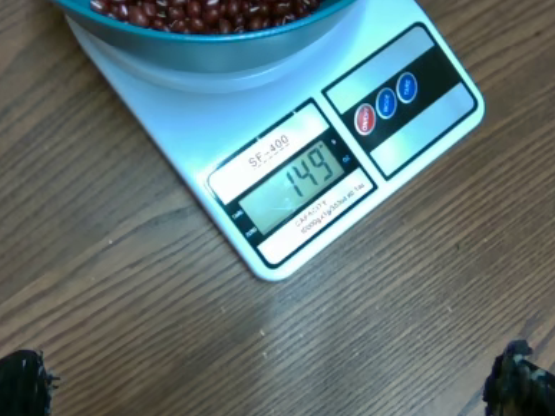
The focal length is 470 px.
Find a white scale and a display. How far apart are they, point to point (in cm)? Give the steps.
White scale: pixel (294, 139), depth ≈ 22.7 cm
Display: pixel (313, 169), depth ≈ 22.8 cm
Gap in the image plane ≈ 1.7 cm
Depth gap = 22.8 − 22.7 = 0.1 cm
Total distance = √(gap in the image plane² + depth gap²) = √(1.7² + 0.1²) = 1.7 cm
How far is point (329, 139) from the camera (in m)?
0.230
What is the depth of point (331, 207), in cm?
22.8
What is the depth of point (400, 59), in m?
0.239
